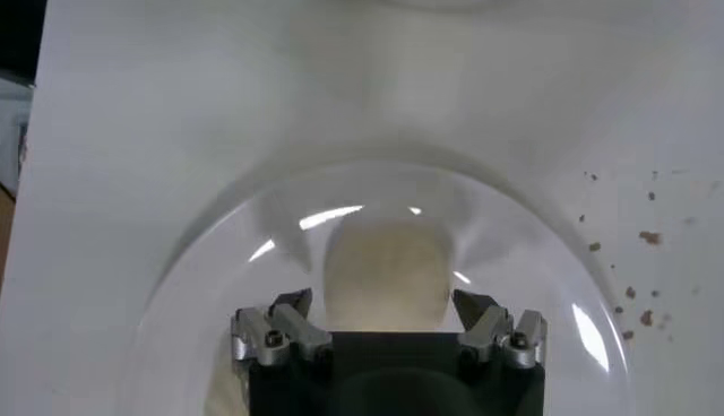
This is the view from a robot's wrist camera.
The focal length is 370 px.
- depth at the spot at [373, 156]: 261 mm
- straight-line distance the spot at [177, 383] to the spot at [587, 93]: 344 mm
- the spot at [459, 363] distance to camera: 147 mm
- the spot at [177, 383] depth estimate: 235 mm
- the spot at [459, 363] → the spot at [373, 156] length: 154 mm
